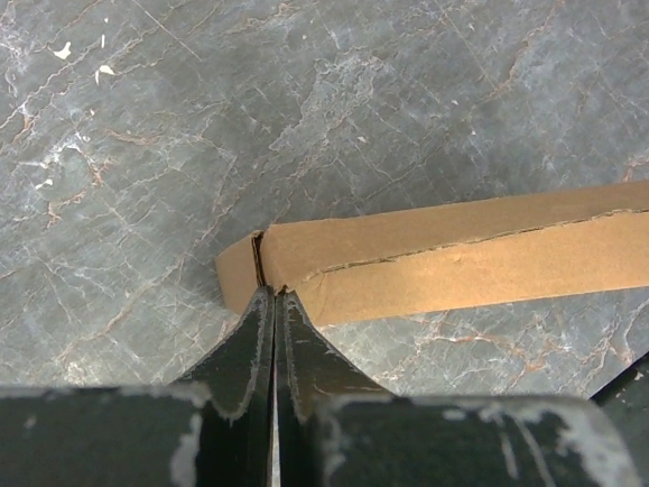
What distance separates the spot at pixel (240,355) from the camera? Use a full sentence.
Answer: By my estimate, the spot at pixel (240,355) is 91 millimetres from the camera.
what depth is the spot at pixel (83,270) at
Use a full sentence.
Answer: From the lens, the spot at pixel (83,270) is about 254 millimetres away.
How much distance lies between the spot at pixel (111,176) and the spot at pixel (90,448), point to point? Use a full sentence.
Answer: A string stretched from the spot at pixel (111,176) to the spot at pixel (90,448) would measure 260 millimetres.
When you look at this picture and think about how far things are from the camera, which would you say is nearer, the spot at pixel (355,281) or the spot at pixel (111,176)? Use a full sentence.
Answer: The spot at pixel (355,281) and the spot at pixel (111,176) differ in depth, and the closer of them is the spot at pixel (355,281).
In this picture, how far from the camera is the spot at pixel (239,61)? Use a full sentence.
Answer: In this image, the depth of the spot at pixel (239,61) is roughly 290 millimetres.
